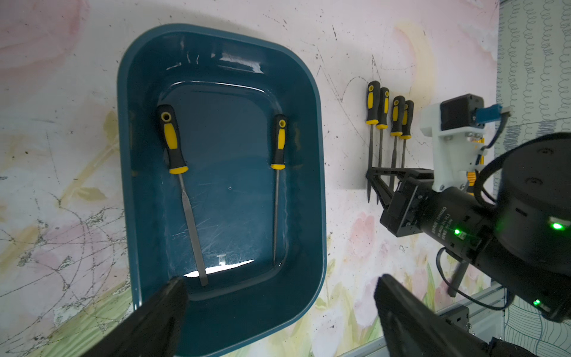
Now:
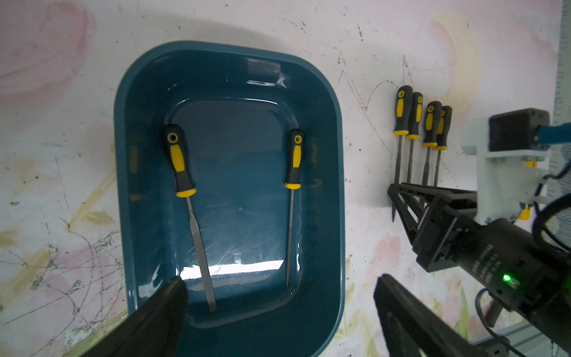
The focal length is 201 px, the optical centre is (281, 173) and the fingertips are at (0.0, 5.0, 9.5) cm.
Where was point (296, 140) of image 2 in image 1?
[280, 124]
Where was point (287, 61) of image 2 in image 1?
[272, 48]
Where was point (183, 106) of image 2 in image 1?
[175, 88]
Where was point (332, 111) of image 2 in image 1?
[312, 96]
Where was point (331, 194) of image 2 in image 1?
[313, 173]
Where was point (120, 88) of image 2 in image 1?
[122, 64]
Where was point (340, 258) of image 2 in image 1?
[321, 231]
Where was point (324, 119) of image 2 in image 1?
[305, 104]
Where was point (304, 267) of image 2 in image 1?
[289, 241]
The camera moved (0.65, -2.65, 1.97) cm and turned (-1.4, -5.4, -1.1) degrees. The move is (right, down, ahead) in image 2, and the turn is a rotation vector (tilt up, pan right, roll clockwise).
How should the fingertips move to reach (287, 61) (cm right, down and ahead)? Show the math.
In image 1: (272, 48)
Lens distortion: small, but non-square pixels can throw off triangulation
Depth by eye ≈ 15.5 cm
Right of the camera ≈ 0.4 cm
Down from the camera ≈ -8.1 cm
From the fingertips = (right, down, depth) − fingertips = (0.4, -8.1, 15.5) − (0.0, 5.0, 9.5) = (0.4, -13.1, 6.0) cm
If I closed now, would that point be between the fingertips? no
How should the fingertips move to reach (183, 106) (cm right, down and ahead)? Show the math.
In image 1: (175, 88)
Lens distortion: small, but non-square pixels can throw off triangulation
Depth by eye ≈ 18.8 cm
Right of the camera ≈ -9.1 cm
Down from the camera ≈ -5.9 cm
From the fingertips = (right, down, depth) − fingertips = (-9.1, -5.9, 18.8) − (0.0, 5.0, 9.5) = (-9.1, -10.9, 9.3) cm
If I closed now, would that point be between the fingertips? no
